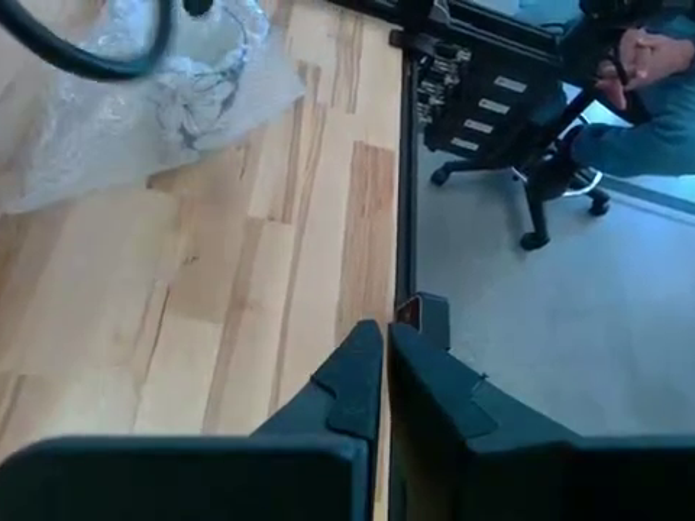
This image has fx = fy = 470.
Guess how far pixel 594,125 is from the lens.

1.33m

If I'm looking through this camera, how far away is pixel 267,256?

0.40m

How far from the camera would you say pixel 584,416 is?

1.33m

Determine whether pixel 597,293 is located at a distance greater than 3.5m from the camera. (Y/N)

N

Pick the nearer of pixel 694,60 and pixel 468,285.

Pixel 694,60

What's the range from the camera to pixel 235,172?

0.43m

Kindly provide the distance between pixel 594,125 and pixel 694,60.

0.40m

